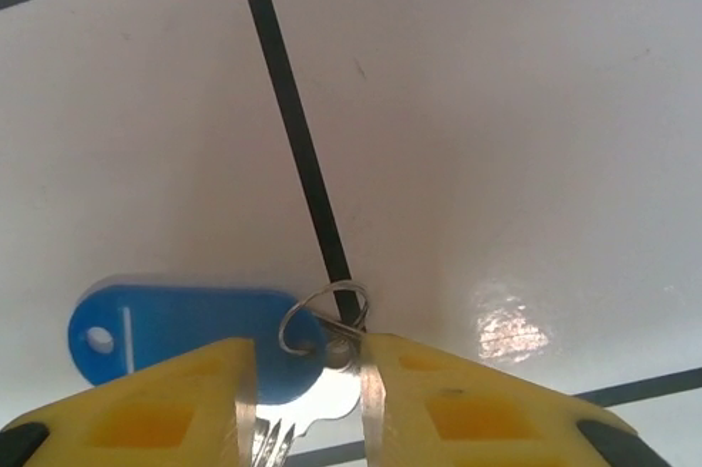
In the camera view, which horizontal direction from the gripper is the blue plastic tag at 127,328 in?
Left.
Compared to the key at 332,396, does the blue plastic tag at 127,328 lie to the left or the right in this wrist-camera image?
Left.
